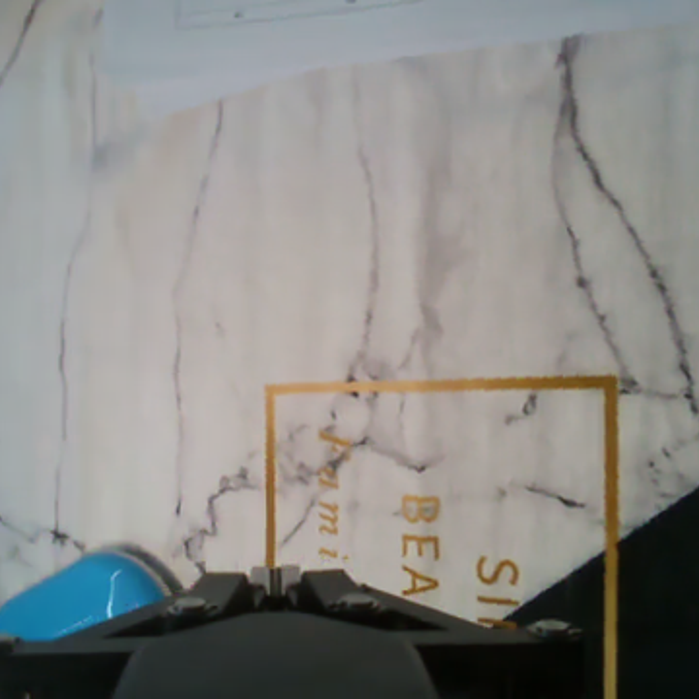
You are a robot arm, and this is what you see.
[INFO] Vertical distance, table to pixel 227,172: 0 mm
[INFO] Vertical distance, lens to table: 367 mm
